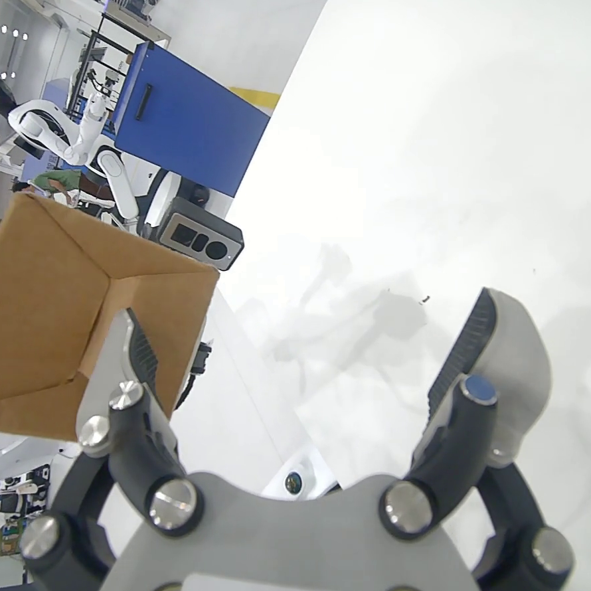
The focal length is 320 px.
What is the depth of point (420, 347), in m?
0.305
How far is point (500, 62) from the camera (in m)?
0.303
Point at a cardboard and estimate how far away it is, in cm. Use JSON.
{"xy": [49, 286], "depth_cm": 11.8}
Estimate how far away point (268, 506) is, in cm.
5.7
